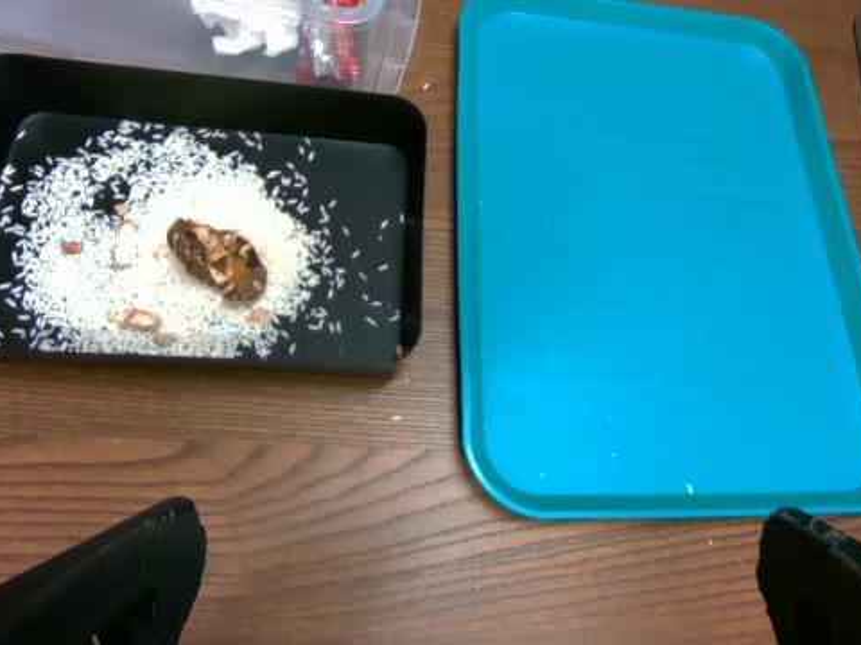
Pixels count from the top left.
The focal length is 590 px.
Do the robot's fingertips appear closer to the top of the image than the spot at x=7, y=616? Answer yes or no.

Yes.

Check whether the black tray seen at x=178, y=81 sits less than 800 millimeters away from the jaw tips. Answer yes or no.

Yes.

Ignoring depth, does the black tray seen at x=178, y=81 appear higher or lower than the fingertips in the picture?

Higher.

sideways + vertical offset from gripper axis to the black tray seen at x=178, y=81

Left 189 millimeters, up 49 millimeters.

